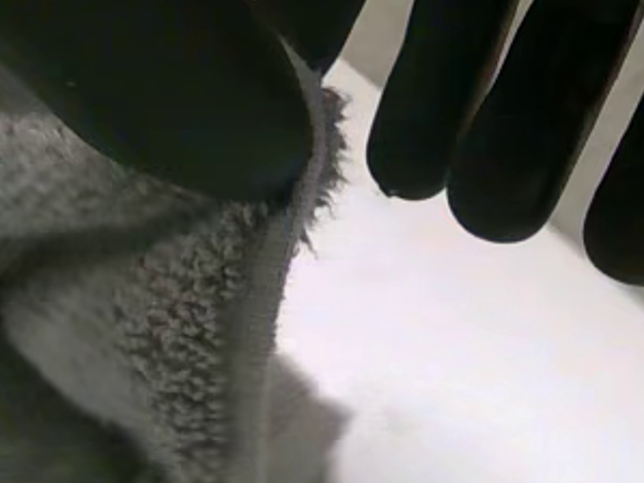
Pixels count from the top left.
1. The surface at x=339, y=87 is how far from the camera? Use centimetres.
72.9 cm.
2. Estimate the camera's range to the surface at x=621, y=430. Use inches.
20.2 in.
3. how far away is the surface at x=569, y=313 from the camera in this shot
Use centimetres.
59.2 cm.
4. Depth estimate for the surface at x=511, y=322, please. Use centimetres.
55.2 cm.
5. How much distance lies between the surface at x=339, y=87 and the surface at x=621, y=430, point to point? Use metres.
0.370 m.
